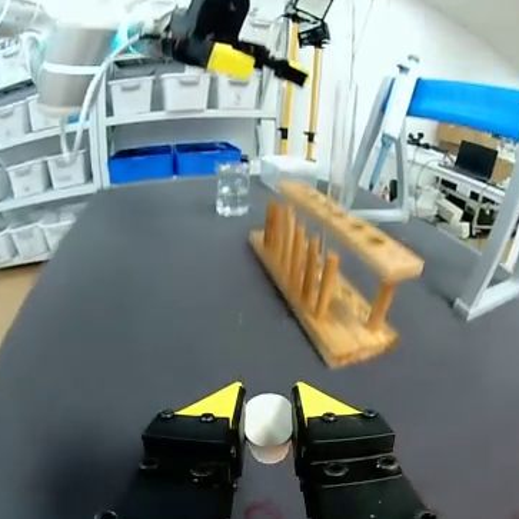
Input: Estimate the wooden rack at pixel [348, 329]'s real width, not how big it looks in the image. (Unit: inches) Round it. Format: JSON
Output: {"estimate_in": 4}
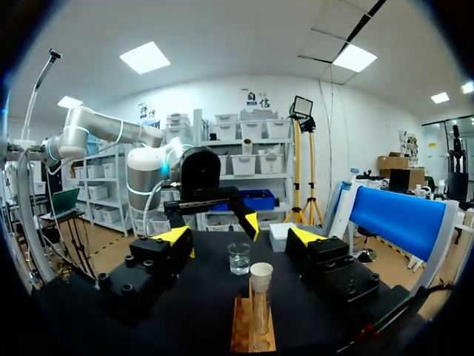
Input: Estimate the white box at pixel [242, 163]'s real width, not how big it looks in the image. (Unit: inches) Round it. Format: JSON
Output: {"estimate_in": 10}
